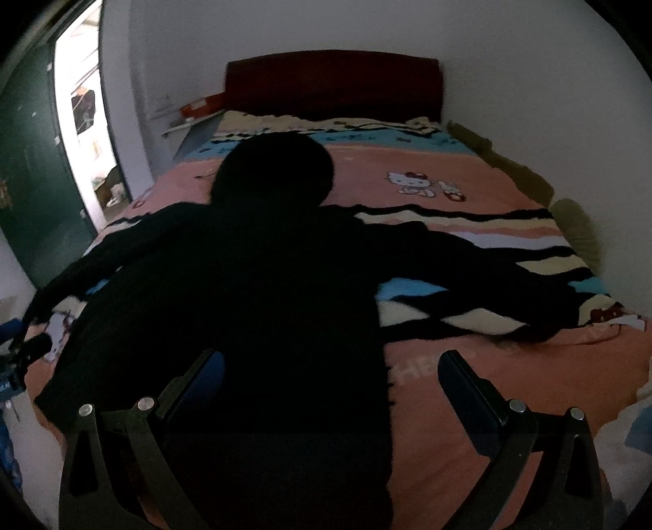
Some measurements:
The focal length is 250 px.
> dist the surface at (241,95) to the surface at (449,462) (m)?
1.961 metres.
> Please determine how far apart the surface at (168,110) and the surface at (379,456) are. (in m)
1.880 metres.
> Is the surface at (208,110) less than 3 metres out from the lens? Reply YES or NO.
YES.
